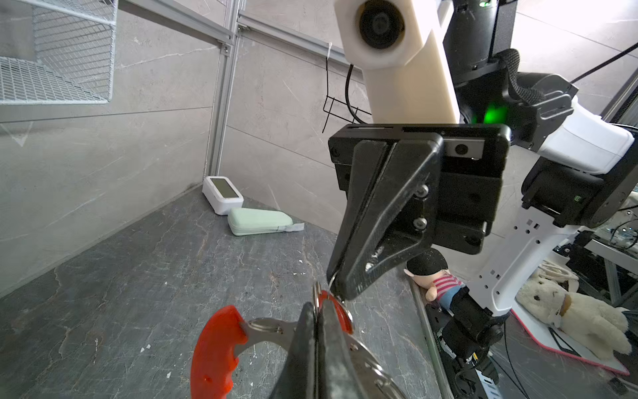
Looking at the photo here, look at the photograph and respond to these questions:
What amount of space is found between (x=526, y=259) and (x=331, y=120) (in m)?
0.532

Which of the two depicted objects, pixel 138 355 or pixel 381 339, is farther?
pixel 381 339

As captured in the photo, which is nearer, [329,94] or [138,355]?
[138,355]

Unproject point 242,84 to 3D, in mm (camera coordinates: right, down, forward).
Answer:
(-235, -301, 689)

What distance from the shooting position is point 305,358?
0.213 feet

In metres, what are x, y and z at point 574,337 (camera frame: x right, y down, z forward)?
(0.758, 0.412, 0.662)

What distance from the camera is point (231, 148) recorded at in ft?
2.504

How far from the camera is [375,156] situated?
12.2cm

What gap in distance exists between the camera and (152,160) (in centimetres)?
52.8

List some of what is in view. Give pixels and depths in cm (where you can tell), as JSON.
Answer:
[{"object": "keyring", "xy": [269, 328]}, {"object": "mint case", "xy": [257, 221], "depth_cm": 59.7}]

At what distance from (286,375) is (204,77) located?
27.79 inches

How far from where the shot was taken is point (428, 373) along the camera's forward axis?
0.435 meters

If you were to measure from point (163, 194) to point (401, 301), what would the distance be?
68.2 cm

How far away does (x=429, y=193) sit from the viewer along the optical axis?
0.393ft

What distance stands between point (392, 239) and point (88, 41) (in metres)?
0.383

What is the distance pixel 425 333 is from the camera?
0.514 meters

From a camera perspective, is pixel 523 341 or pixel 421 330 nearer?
pixel 421 330

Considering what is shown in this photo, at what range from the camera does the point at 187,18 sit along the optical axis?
1.519 feet
